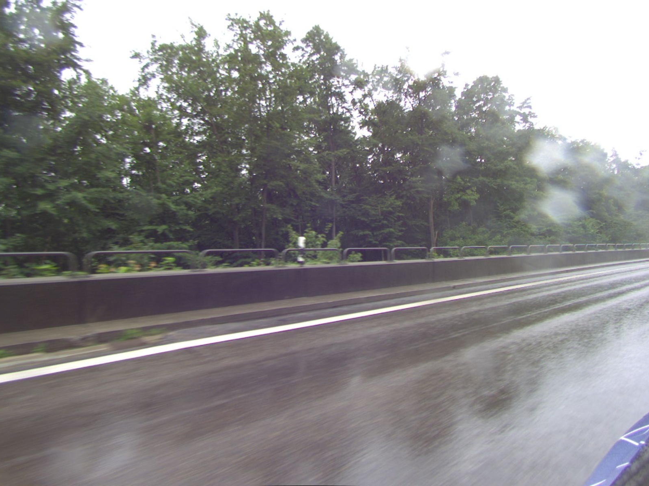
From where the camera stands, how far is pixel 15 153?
1493 centimetres

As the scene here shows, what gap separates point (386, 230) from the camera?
3120cm

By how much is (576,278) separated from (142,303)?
50.8 ft

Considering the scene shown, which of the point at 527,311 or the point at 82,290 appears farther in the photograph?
the point at 527,311

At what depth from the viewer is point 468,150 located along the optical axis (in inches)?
1642

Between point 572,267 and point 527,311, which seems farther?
point 572,267

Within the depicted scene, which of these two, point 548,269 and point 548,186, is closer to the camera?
point 548,269

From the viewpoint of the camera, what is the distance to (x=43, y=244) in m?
22.0

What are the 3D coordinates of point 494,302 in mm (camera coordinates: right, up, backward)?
(3998, -1355, -9693)

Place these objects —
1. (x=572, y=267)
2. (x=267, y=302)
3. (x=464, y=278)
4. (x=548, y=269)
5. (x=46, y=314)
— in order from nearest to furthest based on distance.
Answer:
1. (x=46, y=314)
2. (x=267, y=302)
3. (x=464, y=278)
4. (x=548, y=269)
5. (x=572, y=267)

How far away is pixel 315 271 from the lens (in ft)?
31.5

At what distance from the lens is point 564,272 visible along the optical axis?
59.1 ft

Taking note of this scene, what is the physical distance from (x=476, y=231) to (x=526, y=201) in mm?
5039

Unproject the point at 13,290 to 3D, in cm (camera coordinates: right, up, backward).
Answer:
(-447, -66, -564)

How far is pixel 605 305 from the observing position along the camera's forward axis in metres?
9.34

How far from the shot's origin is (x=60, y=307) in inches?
237

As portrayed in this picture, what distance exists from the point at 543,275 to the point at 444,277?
596cm

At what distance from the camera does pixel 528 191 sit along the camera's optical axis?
124 feet

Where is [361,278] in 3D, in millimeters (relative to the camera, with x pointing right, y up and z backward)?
(969, -911, -10679)

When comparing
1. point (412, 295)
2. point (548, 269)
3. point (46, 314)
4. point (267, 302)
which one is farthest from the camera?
point (548, 269)

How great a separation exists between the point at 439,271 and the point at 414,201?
28333mm

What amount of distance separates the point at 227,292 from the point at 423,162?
3264 cm

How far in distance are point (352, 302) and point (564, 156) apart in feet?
160
